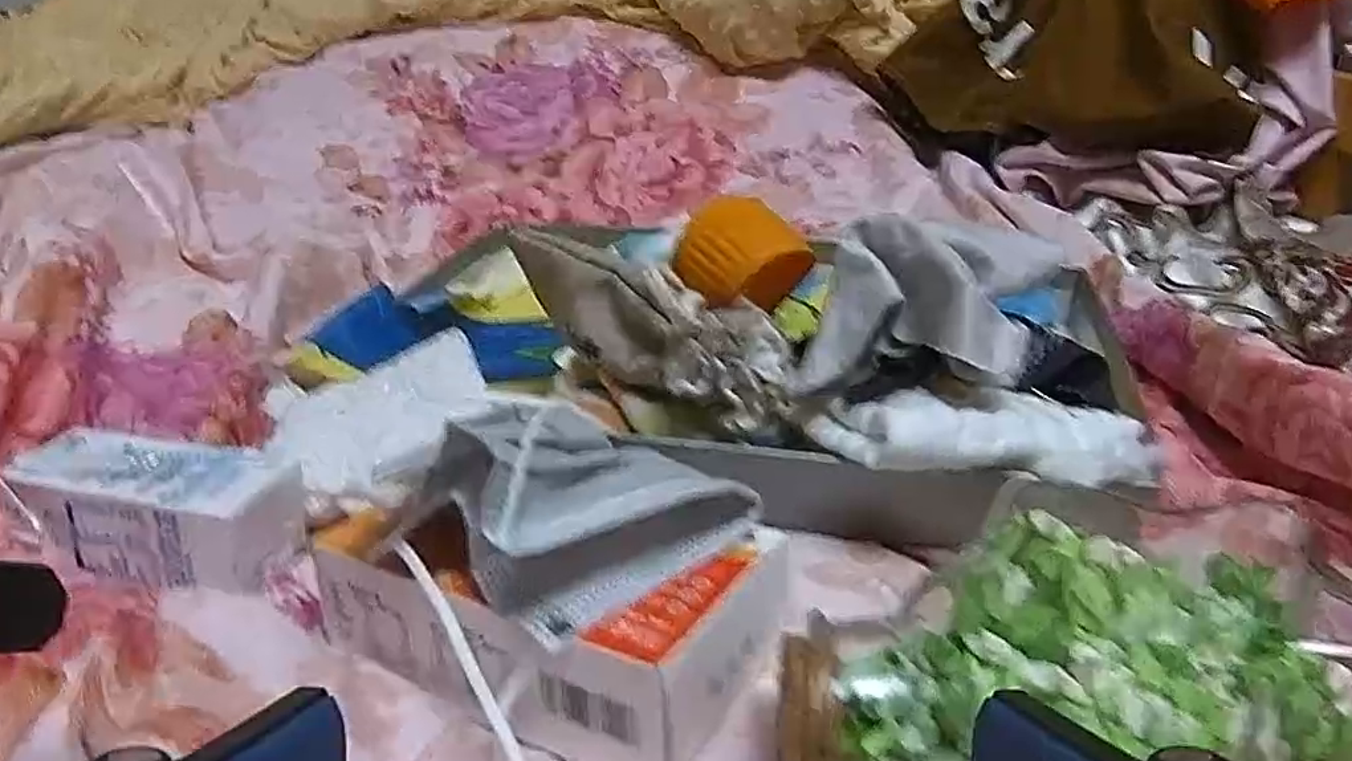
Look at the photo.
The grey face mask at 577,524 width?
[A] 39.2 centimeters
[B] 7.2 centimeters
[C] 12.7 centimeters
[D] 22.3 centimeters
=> [B]
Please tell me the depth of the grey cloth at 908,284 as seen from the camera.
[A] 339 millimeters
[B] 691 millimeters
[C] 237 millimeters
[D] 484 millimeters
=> [A]
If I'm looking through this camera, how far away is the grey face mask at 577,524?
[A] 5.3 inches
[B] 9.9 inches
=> [B]
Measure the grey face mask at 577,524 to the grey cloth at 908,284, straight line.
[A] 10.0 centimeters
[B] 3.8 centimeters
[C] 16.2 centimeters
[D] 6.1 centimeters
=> [C]
